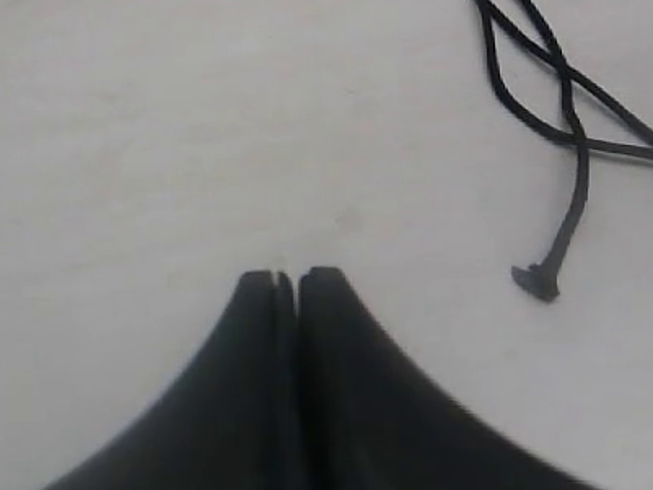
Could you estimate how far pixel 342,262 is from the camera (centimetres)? About 44.1 centimetres.
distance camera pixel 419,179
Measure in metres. About 0.476 metres.
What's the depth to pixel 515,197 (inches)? About 18.6 inches.
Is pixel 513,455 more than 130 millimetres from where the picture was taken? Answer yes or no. No.
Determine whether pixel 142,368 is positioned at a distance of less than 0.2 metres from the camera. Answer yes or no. No.
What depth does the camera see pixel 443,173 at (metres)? About 0.480 metres.
